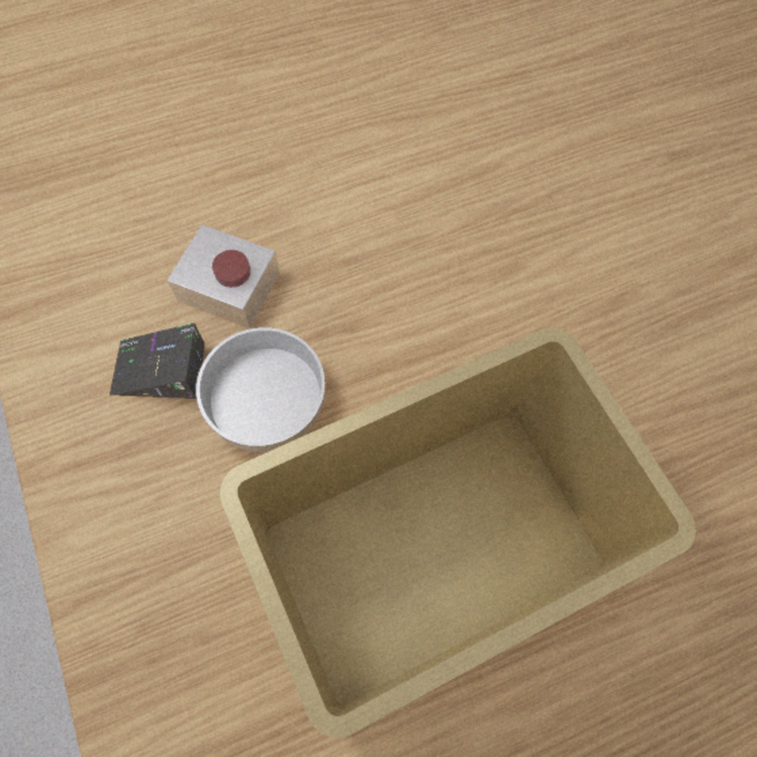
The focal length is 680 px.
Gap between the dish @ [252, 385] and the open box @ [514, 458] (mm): 36
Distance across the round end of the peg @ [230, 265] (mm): 26
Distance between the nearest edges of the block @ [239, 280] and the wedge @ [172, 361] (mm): 24
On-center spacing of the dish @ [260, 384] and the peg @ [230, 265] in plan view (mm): 90
